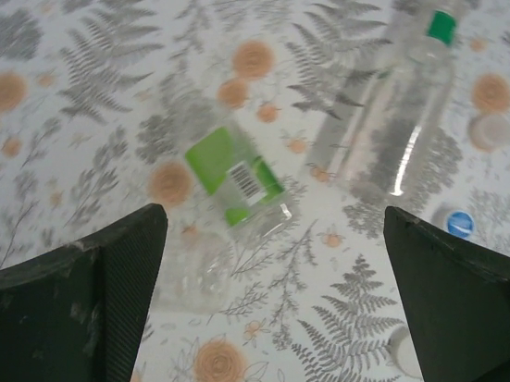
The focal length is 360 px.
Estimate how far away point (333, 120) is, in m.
0.354
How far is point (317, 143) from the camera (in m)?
0.351
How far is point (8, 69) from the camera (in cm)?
36.6
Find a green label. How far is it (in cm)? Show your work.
Pixel: (441, 30)
Opposite edges: (431, 23), (453, 32)
Size in pixels = sqrt((453 - 431)**2 + (32 - 23)**2) = 24 px
Physical size ~ 2.1 cm
Depth = focal length * physical size / size in pixels = 360 * 2.1 / 24 = 31.5 cm
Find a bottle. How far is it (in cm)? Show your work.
Pixel: (396, 129)
Opposite edges: (377, 82), (443, 107)
Size in pixels = sqrt((443 - 377)**2 + (107 - 82)**2) = 71 px
Physical size ~ 6.9 cm
Depth = focal length * physical size / size in pixels = 360 * 6.9 / 71 = 35.0 cm
